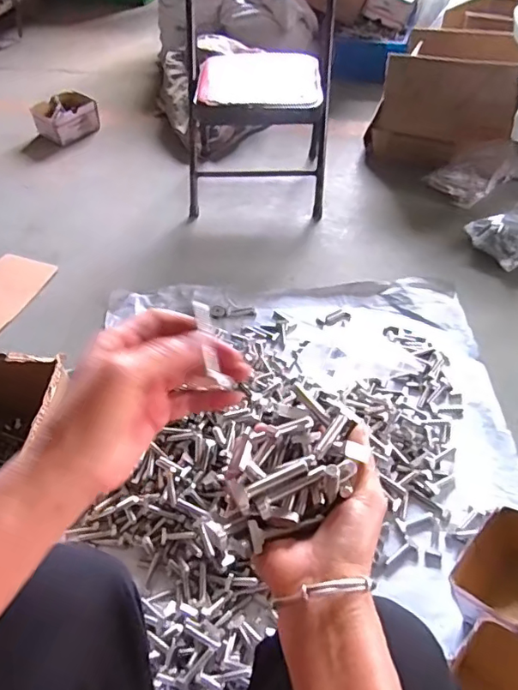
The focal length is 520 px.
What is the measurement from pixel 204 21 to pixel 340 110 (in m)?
0.564

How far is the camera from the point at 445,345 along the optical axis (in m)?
0.982

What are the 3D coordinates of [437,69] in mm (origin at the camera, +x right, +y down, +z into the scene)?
(426, -663, 1275)

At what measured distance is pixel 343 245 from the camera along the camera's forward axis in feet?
4.007

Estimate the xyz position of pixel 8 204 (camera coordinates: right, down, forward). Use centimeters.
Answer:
(-70.7, -39.6, 141.2)

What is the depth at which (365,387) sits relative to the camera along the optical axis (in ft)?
2.886

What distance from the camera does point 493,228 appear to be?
3.757ft

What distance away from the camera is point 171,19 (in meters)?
1.798

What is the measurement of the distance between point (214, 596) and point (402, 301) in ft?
2.176

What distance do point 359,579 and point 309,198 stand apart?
115.6cm

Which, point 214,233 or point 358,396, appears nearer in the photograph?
point 358,396

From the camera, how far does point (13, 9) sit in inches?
90.83

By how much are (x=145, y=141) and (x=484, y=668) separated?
1524 millimetres

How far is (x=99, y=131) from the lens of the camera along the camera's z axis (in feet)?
5.478

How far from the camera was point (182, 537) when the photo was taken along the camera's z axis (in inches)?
28.29

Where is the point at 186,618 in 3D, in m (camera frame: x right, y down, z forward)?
(-0.090, 0.336, 0.633)

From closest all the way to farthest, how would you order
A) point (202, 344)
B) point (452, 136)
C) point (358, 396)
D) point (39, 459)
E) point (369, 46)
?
1. point (39, 459)
2. point (202, 344)
3. point (358, 396)
4. point (452, 136)
5. point (369, 46)

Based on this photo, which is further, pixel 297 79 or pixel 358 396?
pixel 297 79

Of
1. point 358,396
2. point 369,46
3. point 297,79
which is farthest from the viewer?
point 369,46

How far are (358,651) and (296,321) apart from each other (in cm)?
77.9

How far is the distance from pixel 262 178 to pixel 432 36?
593 millimetres

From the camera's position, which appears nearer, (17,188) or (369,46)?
(17,188)

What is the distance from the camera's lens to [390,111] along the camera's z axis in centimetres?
139.3
